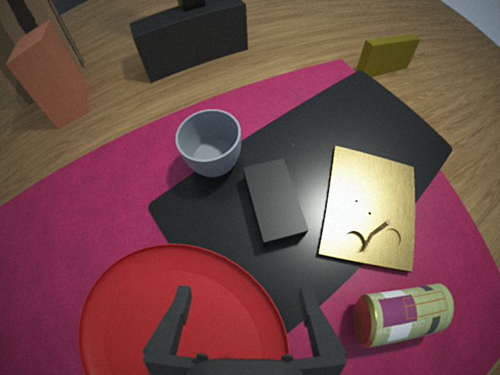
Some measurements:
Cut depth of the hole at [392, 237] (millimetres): 3
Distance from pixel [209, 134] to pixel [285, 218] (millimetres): 177
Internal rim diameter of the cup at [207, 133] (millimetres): 82
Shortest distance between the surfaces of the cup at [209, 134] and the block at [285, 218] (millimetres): 14
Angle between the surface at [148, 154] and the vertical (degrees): 90
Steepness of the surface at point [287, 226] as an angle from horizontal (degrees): 0
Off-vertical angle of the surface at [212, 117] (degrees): 2
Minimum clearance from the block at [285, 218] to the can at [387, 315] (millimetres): 106
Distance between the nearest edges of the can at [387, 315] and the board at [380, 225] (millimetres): 27
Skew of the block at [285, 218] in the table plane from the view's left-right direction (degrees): 76
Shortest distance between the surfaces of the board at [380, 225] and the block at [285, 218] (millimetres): 22
